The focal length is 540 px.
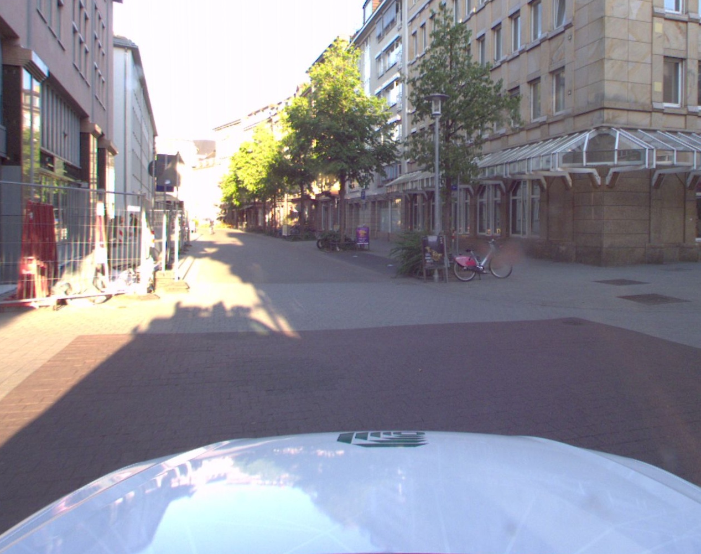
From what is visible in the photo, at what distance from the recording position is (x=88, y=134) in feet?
73.8

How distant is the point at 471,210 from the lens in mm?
24996

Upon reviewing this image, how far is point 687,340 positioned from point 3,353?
828cm

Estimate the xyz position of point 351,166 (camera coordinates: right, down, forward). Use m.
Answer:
(0.11, -5.62, 27.12)

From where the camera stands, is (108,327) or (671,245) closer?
(108,327)

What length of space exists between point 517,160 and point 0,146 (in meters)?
14.9

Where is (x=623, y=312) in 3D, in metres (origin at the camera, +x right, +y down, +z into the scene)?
(4.76, 0.61, 9.18)

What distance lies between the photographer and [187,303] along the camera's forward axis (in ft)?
32.9

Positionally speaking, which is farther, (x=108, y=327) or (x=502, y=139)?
(x=502, y=139)

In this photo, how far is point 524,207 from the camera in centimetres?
2064

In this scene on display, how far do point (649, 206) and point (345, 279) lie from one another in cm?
1016

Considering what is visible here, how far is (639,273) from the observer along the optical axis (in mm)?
14419

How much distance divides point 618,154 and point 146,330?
44.4 feet

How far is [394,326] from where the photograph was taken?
315 inches

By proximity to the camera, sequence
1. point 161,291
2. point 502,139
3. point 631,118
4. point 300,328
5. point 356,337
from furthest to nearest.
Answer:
point 502,139
point 631,118
point 161,291
point 300,328
point 356,337

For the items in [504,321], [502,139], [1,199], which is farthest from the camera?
[502,139]

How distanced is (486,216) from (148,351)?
19476 millimetres

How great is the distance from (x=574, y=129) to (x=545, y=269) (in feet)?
17.0

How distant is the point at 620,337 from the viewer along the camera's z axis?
718 centimetres

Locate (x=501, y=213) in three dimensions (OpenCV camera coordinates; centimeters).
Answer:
(642, -265, 2224)

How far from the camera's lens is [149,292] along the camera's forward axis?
1065cm

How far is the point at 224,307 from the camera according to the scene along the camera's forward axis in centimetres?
969

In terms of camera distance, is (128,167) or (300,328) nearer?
(300,328)
